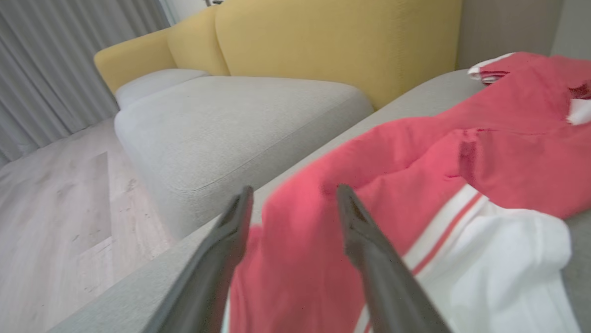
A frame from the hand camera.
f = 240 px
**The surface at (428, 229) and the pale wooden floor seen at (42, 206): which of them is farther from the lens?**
Of the surface at (428, 229) and the pale wooden floor seen at (42, 206), the one with the larger depth is the pale wooden floor seen at (42, 206).

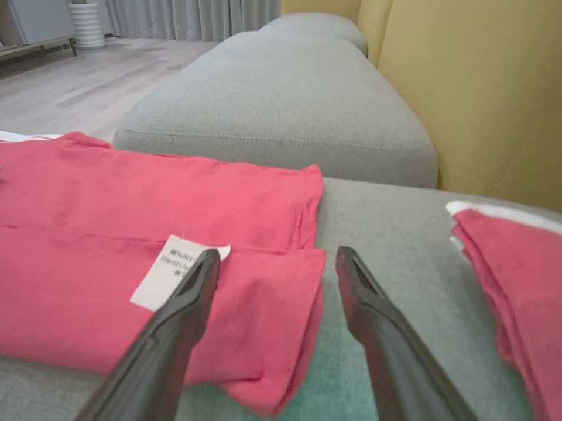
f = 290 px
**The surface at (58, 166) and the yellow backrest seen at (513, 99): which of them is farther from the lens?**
Of the surface at (58, 166) and the yellow backrest seen at (513, 99), the one with the larger depth is the yellow backrest seen at (513, 99).

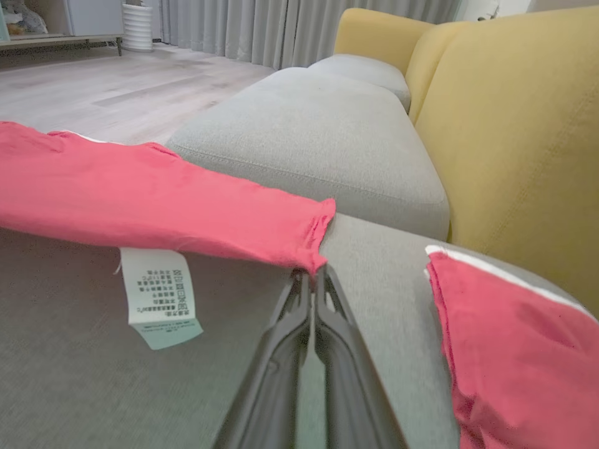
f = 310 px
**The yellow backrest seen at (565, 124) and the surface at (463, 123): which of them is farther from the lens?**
Of the yellow backrest seen at (565, 124) and the surface at (463, 123), the one with the larger depth is the surface at (463, 123).

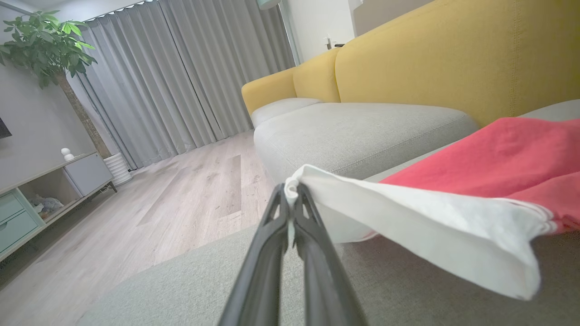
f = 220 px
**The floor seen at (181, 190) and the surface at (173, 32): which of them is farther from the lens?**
Of the floor seen at (181, 190) and the surface at (173, 32), the one with the larger depth is the surface at (173, 32).

